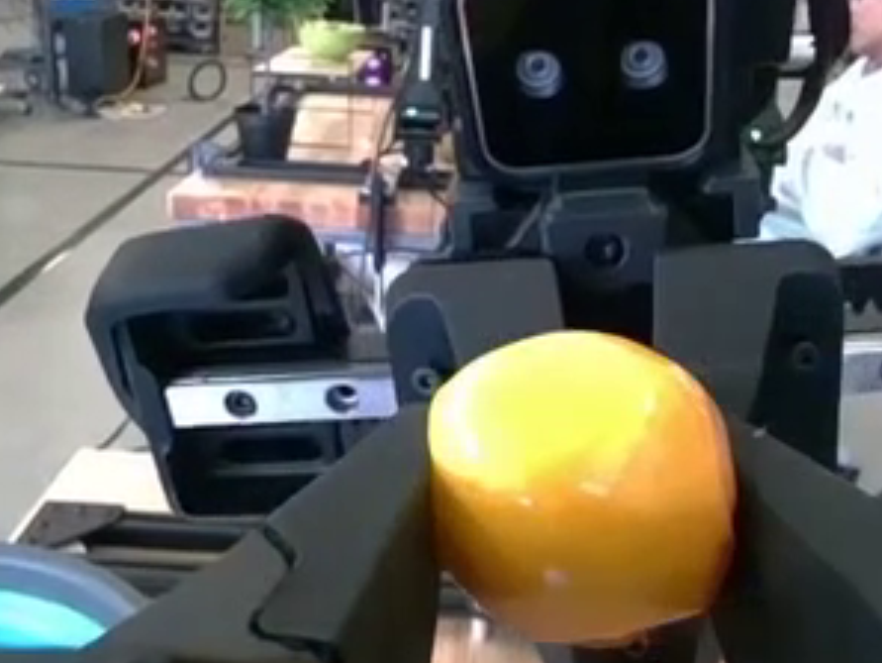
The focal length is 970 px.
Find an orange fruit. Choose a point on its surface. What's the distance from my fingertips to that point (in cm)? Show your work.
Where the fingertips would meet: at (573, 474), depth ≈ 11.0 cm
Orange fruit: at (583, 486), depth ≈ 8.4 cm
Ahead = object depth − fingertip depth = 8.4 − 11.0 = -2.6 cm
Right of the fingertips ≈ -0.1 cm
Down from the fingertips ≈ -0.3 cm
Distance = √(ahead² + right² + down²) = √((-2.6)² + (-0.1)² + (-0.3)²) = 2.6 cm
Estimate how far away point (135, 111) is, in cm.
545.6
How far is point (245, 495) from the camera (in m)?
0.20
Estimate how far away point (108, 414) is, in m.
2.57
